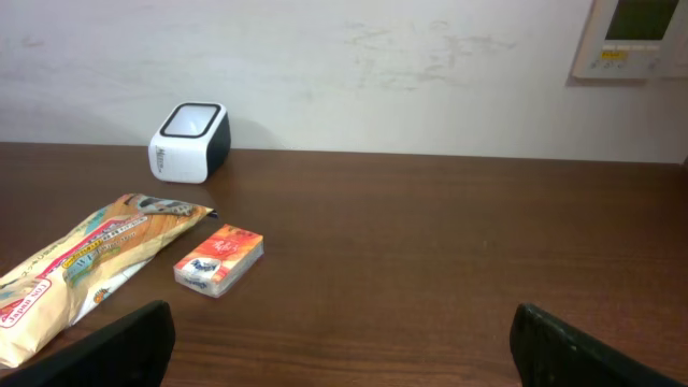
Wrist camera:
What is the distance that the fingertips are from the packet at 60,283?
Options: 7.5 cm | 11.9 cm | 29.7 cm | 18.8 cm
29.7 cm
